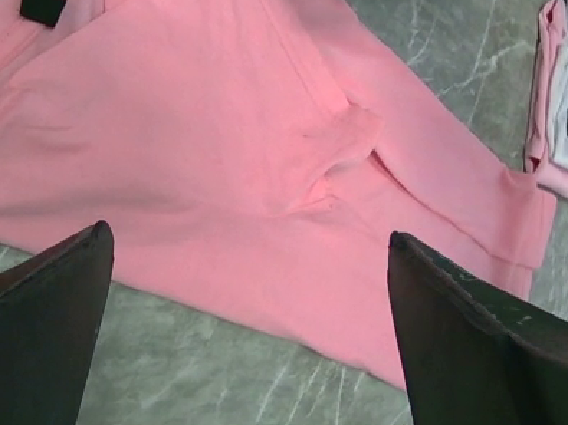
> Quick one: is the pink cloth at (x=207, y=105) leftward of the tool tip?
Yes
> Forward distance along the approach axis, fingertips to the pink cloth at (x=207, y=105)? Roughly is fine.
Approx. 0.16m
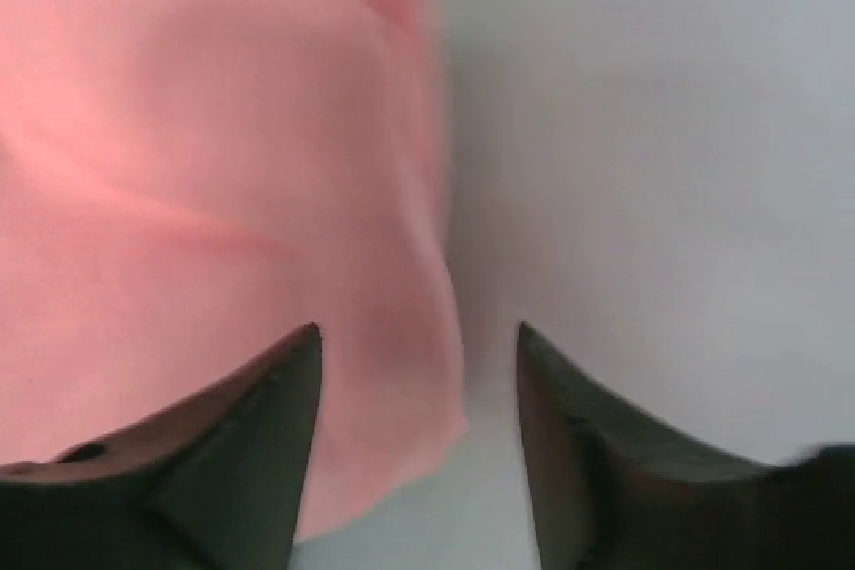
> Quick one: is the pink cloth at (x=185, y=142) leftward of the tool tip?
Yes
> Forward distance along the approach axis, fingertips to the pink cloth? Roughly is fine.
Approx. 0.05m
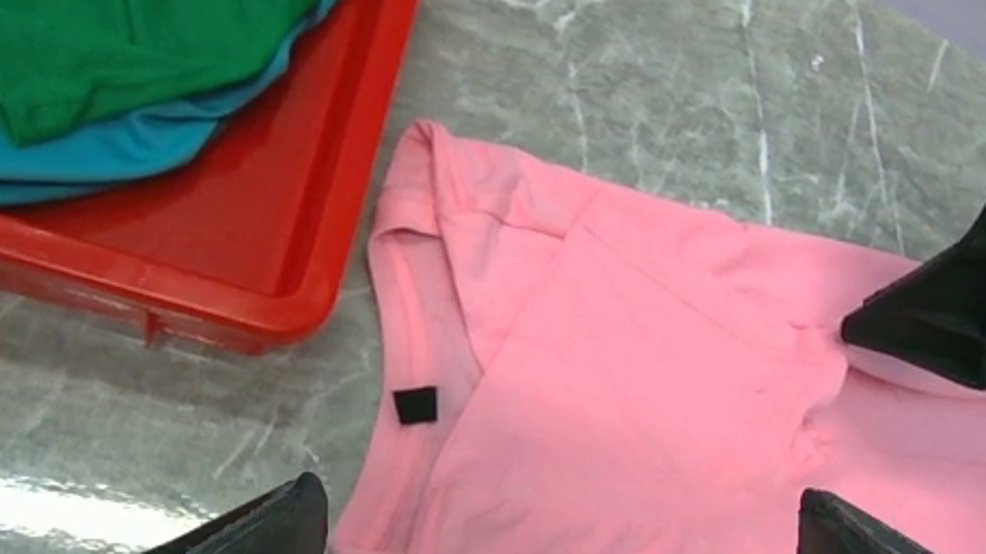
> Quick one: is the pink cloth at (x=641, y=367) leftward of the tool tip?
No
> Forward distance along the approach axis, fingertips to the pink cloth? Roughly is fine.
Approx. 0.21m
